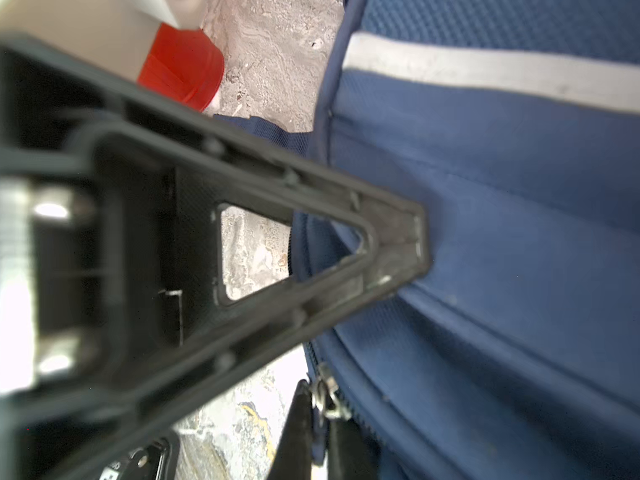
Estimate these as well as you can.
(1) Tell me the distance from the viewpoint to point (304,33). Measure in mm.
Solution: about 242 mm
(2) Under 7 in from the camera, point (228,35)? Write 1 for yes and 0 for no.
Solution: 0
